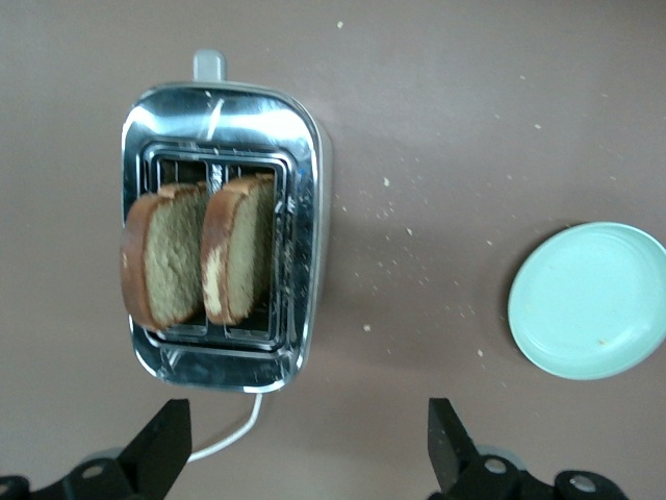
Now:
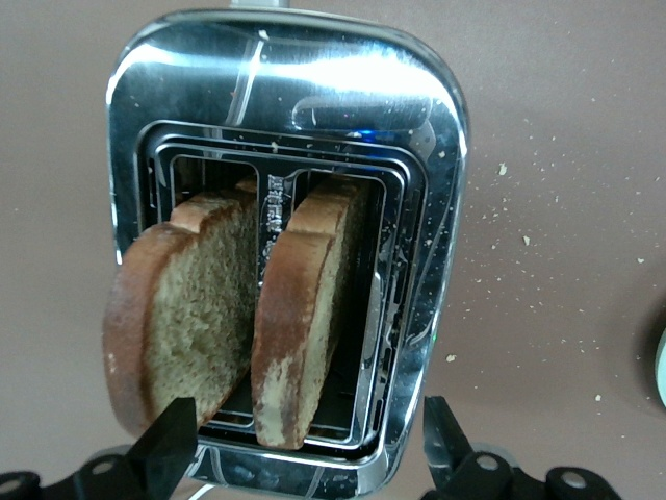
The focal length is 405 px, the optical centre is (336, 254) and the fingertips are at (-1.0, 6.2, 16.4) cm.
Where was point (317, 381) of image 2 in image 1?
[245, 292]
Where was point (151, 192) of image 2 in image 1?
[146, 180]
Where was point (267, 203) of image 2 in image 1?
[212, 181]
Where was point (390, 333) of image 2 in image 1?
[288, 260]
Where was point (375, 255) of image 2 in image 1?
[274, 210]
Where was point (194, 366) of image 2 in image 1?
[169, 278]
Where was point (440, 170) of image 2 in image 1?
[303, 159]
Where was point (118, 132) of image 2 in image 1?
[129, 145]
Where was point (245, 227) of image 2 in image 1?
[201, 204]
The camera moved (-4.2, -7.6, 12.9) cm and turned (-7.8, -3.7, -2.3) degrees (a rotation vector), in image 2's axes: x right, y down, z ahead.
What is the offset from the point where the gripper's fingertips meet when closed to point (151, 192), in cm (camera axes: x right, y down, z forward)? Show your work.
Match in image 1: (146, 180)
Lens distortion: small
Without the rotation = (146, 180) rotated by (7.8, 3.7, 2.3) degrees = (175, 117)
Shift in y = 117 − 192 = -75 px
Pixels from centre = 117 − 254 = -137 px
Depth = (focal length × move down − pixels from centre × move ahead) ÷ shift = (405 × (-7.6) − (-137) × 12.9) ÷ (-75) = (-3078 − (-1767.3)) ÷ (-75) = -1310.7 ÷ (-75) = 17.5 cm
Right of the camera = (x − centre x) × depth ÷ focal length = (151 − 336) × 17.5 ÷ 405 = -8.0 cm
Down from the camera = (y − centre y) × depth ÷ focal length = (192 − 254) × 17.5 ÷ 405 = -2.7 cm
From the fingertips = (right, down, depth) − fingertips = (-8.0, -2.7, 17.5) − (-1.0, 6.2, 16.4) = (-7.0, -8.9, 1.1) cm
Between the fingers? no
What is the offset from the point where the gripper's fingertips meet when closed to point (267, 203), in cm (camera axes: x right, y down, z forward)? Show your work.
Match in image 1: (212, 181)
Lens distortion: small
Without the rotation = (212, 181) rotated by (7.8, 3.7, 2.3) degrees = (240, 120)
Shift in y = 120 − 203 = -83 px
Pixels from centre = 120 − 254 = -134 px
Depth = (focal length × move down − pixels from centre × move ahead) ÷ shift = (405 × (-7.6) − (-134) × 12.9) ÷ (-83) = (-3078 − (-1728.6)) ÷ (-83) = -1349.4 ÷ (-83) = 16.3 cm
Right of the camera = (x − centre x) × depth ÷ focal length = (267 − 336) × 16.3 ÷ 405 = -2.8 cm
Down from the camera = (y − centre y) × depth ÷ focal length = (203 − 254) × 16.3 ÷ 405 = -2.1 cm
From the fingertips = (right, down, depth) − fingertips = (-2.8, -2.1, 16.3) − (-1.0, 6.2, 16.4) = (-1.8, -8.3, -0.1) cm
Between the fingers? no
